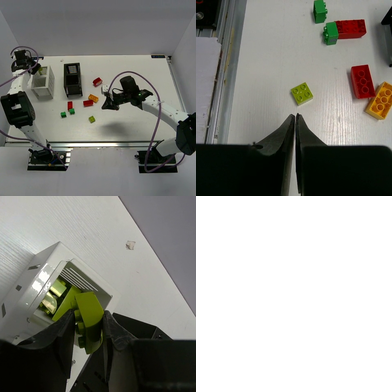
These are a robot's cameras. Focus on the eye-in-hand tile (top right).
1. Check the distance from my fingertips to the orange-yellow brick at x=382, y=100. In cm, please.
21.4 cm
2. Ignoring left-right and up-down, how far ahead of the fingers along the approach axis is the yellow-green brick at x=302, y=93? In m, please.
0.115 m
